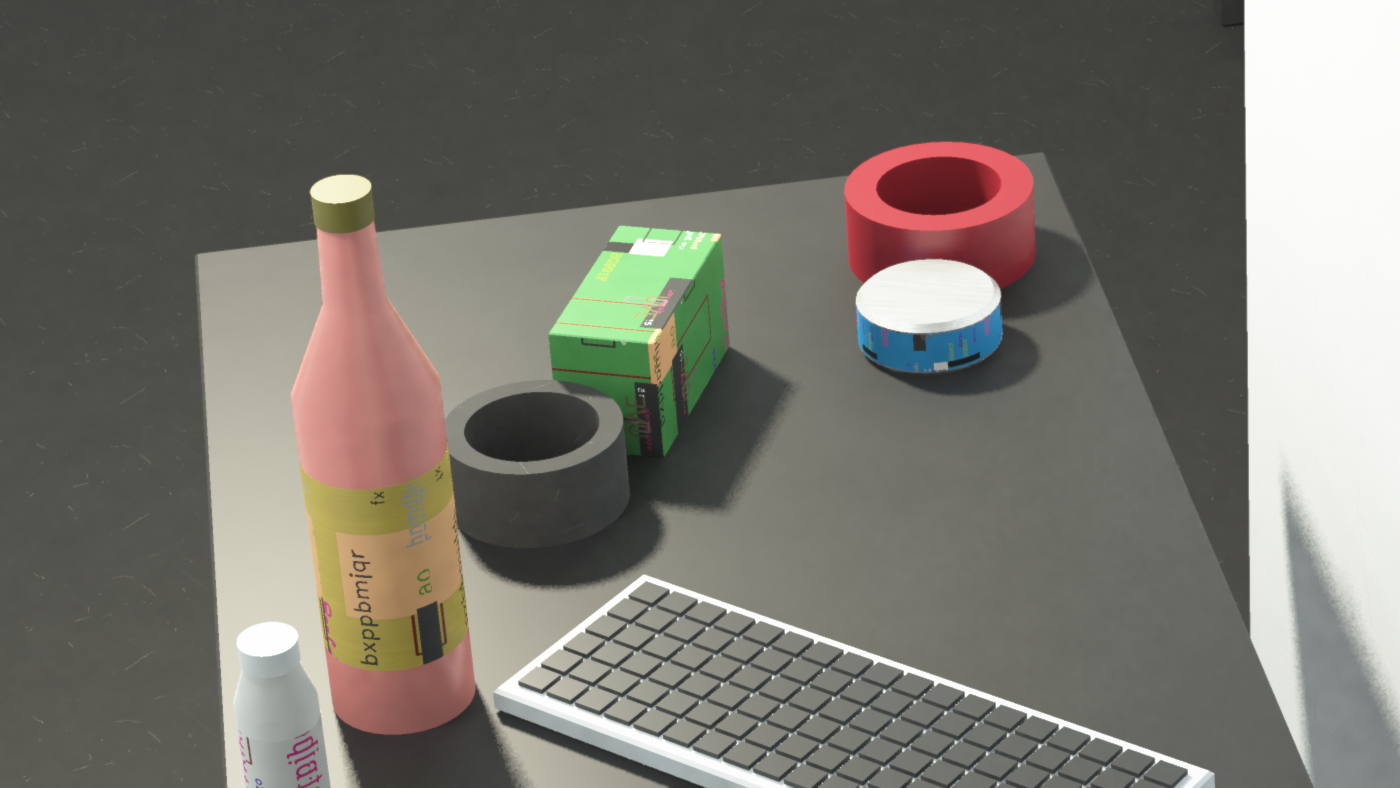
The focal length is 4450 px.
How far off is the box at (647, 330) from whoever took this picture?
[a] 17.3 metres
[b] 2.5 metres
[c] 4.8 metres
[d] 9.1 metres
-> b
Work out how far the spot at pixel (970, 203) is from the bottle at (378, 490).
[a] 0.9 metres
[b] 0.6 metres
-> b
What depth does the camera see the bottle at (378, 490) at?
[a] 1.6 metres
[b] 1.1 metres
[c] 2.2 metres
-> c
what depth is the spot at pixel (970, 203) at
[a] 4.0 metres
[b] 2.7 metres
-> b
Please report the distance between the lens and the spot at pixel (670, 300).
[a] 1.6 metres
[b] 2.5 metres
-> b
